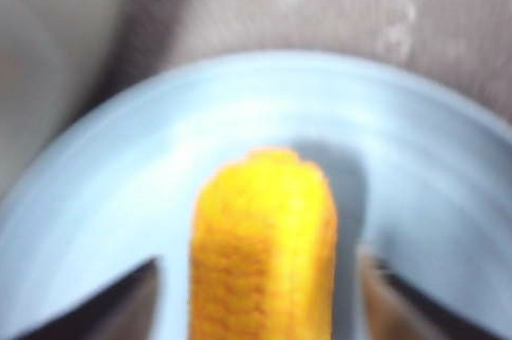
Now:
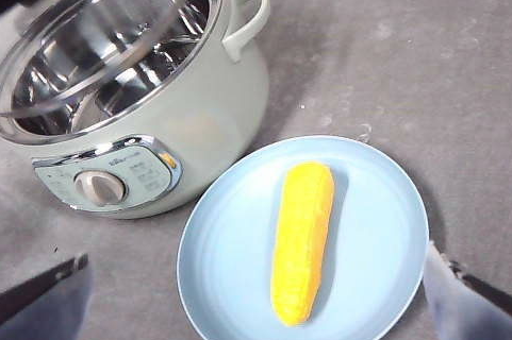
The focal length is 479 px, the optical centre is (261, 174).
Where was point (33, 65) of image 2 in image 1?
out of view
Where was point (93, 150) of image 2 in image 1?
out of view
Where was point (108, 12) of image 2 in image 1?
out of view
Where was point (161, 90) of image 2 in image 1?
out of view
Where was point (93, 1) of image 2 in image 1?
out of view
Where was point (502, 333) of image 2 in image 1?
on the gripper
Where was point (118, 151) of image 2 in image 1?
out of view
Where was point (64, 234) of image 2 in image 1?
out of view
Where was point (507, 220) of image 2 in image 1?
out of view
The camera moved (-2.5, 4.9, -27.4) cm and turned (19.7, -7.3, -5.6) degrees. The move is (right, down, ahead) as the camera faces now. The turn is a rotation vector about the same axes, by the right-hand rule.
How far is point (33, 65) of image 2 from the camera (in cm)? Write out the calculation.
Match in image 1: out of view, so can't triangulate
Estimated depth: about 47.8 cm
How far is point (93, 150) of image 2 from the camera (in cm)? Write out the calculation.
Match in image 1: out of view, so can't triangulate
Estimated depth: about 36.6 cm
